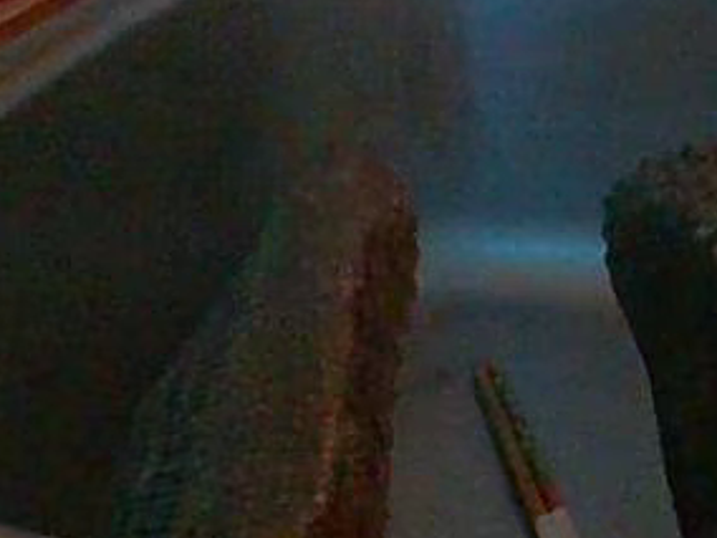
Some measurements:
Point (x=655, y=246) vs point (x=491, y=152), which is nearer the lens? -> Point (x=655, y=246)
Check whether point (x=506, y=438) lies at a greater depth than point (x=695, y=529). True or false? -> True
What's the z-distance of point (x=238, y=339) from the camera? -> About 0.072 metres
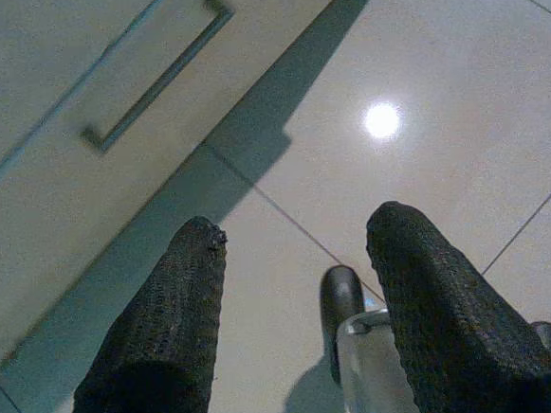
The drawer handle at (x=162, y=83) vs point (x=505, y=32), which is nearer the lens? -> The drawer handle at (x=162, y=83)
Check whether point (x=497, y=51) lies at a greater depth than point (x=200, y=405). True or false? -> True
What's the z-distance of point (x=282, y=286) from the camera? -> About 0.647 metres
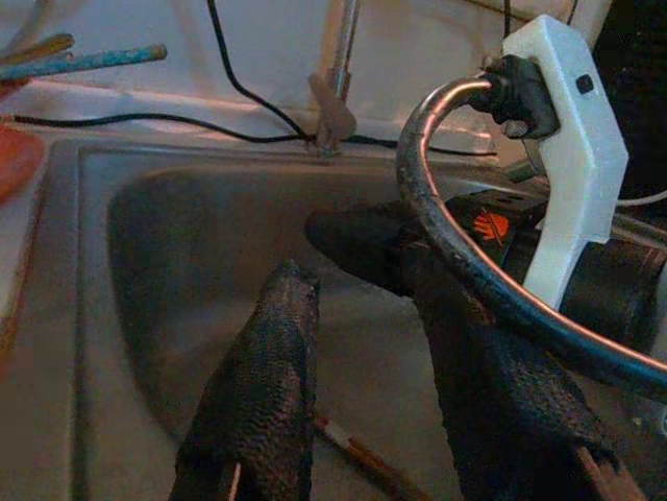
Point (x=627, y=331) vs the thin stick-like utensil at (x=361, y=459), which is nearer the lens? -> Point (x=627, y=331)
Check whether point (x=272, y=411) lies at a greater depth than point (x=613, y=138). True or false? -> False
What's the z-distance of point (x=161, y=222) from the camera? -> About 0.331 metres
